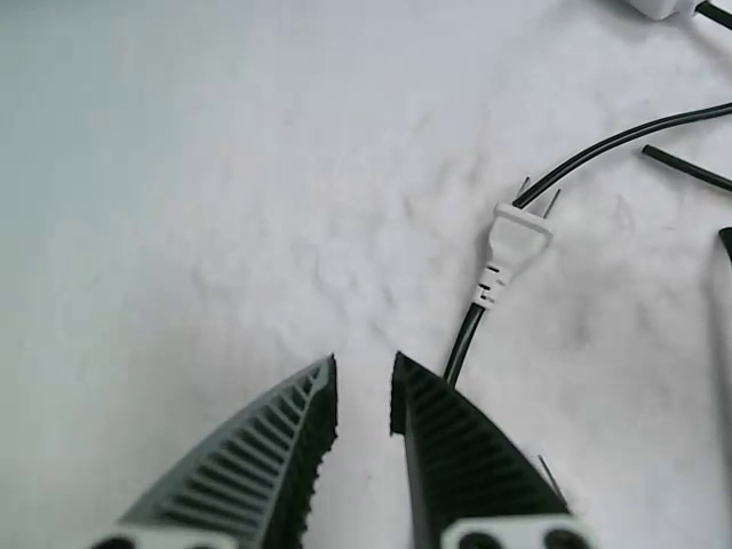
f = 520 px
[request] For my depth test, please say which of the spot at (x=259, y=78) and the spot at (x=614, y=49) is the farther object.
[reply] The spot at (x=259, y=78).
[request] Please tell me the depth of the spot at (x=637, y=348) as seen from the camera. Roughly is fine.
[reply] 17 cm.
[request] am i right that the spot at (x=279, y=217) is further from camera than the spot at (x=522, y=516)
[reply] Yes.
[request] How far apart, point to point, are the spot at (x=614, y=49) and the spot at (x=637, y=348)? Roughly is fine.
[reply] 12 cm.
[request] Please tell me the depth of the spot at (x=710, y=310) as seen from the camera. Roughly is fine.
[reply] 17 cm.
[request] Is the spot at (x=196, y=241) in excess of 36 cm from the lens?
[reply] No.
